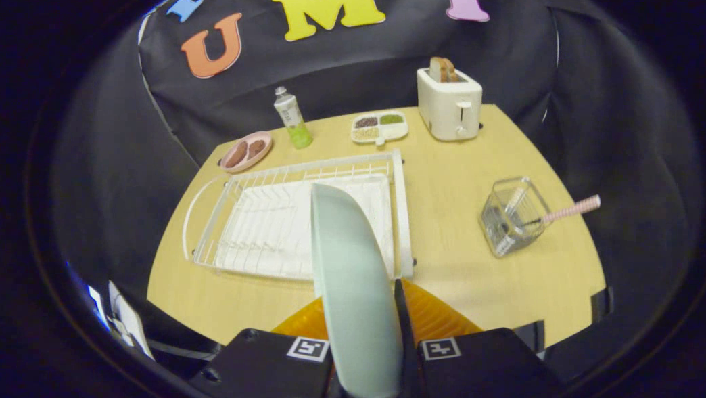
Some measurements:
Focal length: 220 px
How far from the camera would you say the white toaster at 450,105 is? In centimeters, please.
41.8 cm

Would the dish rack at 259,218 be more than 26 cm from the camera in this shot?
yes

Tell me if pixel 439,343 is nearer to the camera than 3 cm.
no

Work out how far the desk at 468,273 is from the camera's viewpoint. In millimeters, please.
276 mm

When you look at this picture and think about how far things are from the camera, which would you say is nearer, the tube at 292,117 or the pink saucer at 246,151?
the tube

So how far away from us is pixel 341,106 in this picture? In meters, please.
0.730 m

